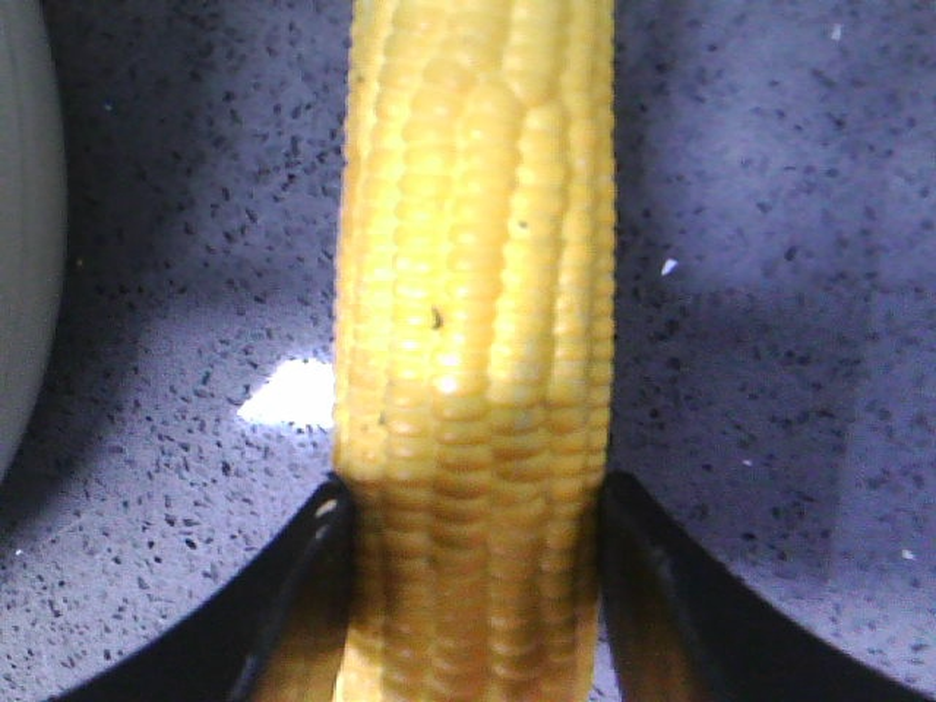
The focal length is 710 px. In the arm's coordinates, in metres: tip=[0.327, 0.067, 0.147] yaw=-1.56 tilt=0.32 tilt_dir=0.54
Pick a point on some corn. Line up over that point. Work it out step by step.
Corn: at (473, 344)
Going straight down, the gripper lands at: (477, 530)
Error right in the image ~ 0.002 m
Error up in the image ~ 0.032 m
Image right, in the arm's axes = (cos(yaw), sin(yaw)) = (cos(-1.56), sin(-1.56)) = (0.011, -1.000)
Image up, in the arm's axes = (-sin(yaw), cos(yaw)) = (1.000, 0.011)
Move = error right * image right + error up * image up = 0.002 * (0.011, -1.000) + 0.032 * (1.000, 0.011) = (0.032, -0.002) m
New position = tip + move = (0.327, 0.067) + (0.032, -0.002) = (0.359, 0.065) m
Distance to move = sqrt(0.032**2 + (-0.002)**2) = 0.032 m
Lined up before moving (within 0.02 m)? 0.032 >= 0.02, so no
